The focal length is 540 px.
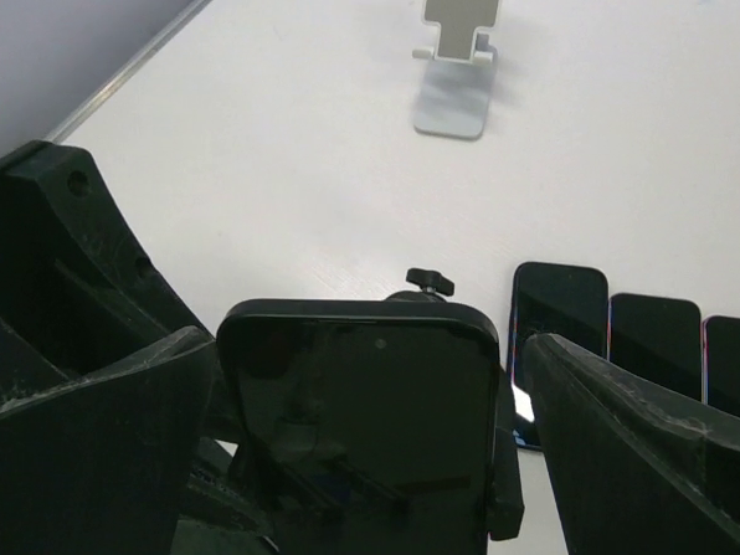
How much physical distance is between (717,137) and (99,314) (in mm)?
523

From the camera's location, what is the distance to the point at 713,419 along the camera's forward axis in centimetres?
8.2

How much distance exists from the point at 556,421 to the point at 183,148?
1.661 feet

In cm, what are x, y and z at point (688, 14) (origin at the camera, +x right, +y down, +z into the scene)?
(31.8, -26.3, 52.2)

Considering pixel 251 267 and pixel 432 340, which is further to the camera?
pixel 251 267

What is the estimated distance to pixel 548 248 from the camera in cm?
46.0

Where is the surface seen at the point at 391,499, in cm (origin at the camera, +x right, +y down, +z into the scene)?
(0.6, 6.5, 15.7)

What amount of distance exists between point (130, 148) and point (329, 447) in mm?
498

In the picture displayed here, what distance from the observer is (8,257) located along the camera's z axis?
0.154m

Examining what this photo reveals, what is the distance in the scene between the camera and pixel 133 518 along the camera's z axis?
0.100m

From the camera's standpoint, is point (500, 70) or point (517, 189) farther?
point (500, 70)

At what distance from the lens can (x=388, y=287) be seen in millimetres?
467

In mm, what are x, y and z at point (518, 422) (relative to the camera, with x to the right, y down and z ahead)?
(114, 112, 411)

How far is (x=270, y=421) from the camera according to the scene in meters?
0.147

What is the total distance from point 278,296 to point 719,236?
381 mm

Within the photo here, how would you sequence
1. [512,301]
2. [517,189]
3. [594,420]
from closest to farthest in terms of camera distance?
[594,420]
[512,301]
[517,189]

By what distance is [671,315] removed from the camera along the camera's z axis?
0.423 m

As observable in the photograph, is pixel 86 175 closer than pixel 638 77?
Yes

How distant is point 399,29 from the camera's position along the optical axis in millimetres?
558

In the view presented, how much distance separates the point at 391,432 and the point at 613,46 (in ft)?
1.707

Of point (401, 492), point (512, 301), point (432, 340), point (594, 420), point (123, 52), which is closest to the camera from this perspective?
point (594, 420)

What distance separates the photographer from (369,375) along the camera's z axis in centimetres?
13.4

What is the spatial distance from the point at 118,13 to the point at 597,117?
524 millimetres
